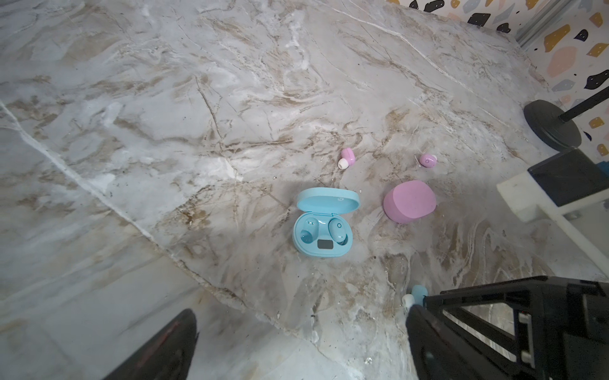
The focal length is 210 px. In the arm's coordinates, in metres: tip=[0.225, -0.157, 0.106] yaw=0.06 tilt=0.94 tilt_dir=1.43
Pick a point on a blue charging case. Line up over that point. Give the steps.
Blue charging case: at (324, 226)
Spot straight below the gripper: (268, 317)
Offset right in the image: about 0.048 m
Offset up in the image: about 0.072 m
Image right, in the arm's axes = (cos(yaw), sin(yaw)) = (cos(0.06), sin(0.06)) = (0.998, 0.060)
Image up, in the arm's axes = (-sin(yaw), cos(yaw)) = (-0.060, 0.998)
Move = offset right * image right + offset up * image up = 0.048 * (0.998, 0.060) + 0.072 * (-0.060, 0.998) = (0.044, 0.075) m
New position = tip + move = (0.225, -0.157) + (0.044, 0.075) = (0.269, -0.082) m
Length of the move = sqrt(0.044^2 + 0.075^2) = 0.087 m
Lined up before moving (within 0.02 m)? 0.087 >= 0.02, so no
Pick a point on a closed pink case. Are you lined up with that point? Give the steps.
Closed pink case: at (409, 202)
Spot straight below the gripper: (268, 317)
Offset right in the image: about 0.145 m
Offset up in the image: about 0.103 m
Image right, in the arm's axes = (cos(yaw), sin(yaw)) = (cos(0.06), sin(0.06)) = (0.998, 0.060)
Image up, in the arm's axes = (-sin(yaw), cos(yaw)) = (-0.060, 0.998)
Move = offset right * image right + offset up * image up = 0.145 * (0.998, 0.060) + 0.103 * (-0.060, 0.998) = (0.139, 0.111) m
New position = tip + move = (0.225, -0.157) + (0.139, 0.111) = (0.364, -0.046) m
Length of the move = sqrt(0.139^2 + 0.111^2) = 0.178 m
Lined up (within 0.02 m)? 0.178 >= 0.02, so no
